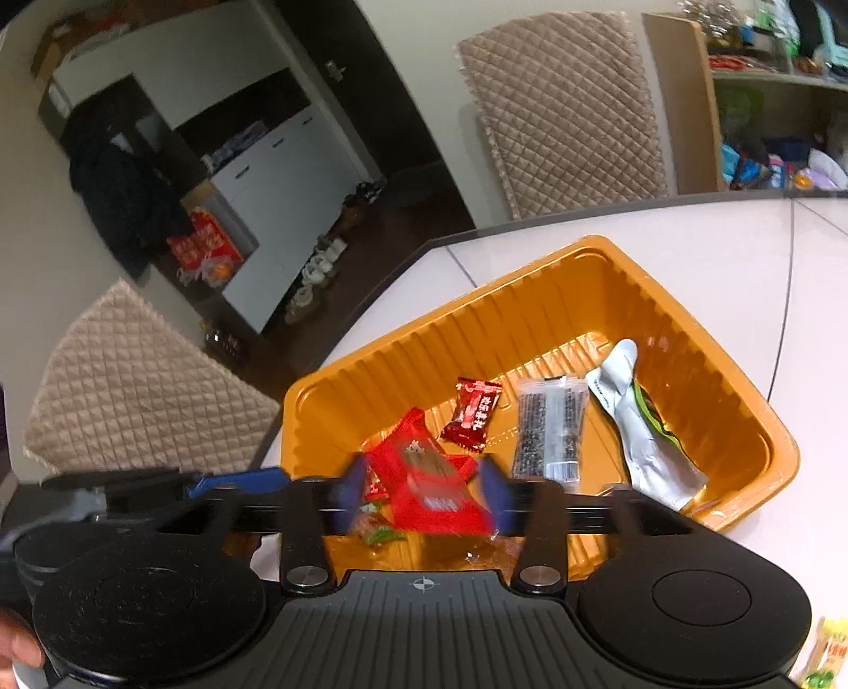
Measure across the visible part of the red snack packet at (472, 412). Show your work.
Physical size ≈ 2.6 cm
Opposite edges: (456, 408), (490, 418)
Size in the image = √((490 - 456)² + (418 - 408)²) = 35 px
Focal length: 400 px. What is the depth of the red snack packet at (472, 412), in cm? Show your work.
Distance = focal length · physical size / size in the image = 400 · 2.6 / 35 = 29.7 cm
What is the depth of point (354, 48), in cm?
205.0
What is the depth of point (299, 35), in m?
2.006
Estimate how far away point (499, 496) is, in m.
0.098
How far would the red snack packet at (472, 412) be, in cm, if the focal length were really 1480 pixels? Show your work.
Distance = focal length · physical size / size in the image = 1480 · 2.6 / 35 = 109.9 cm
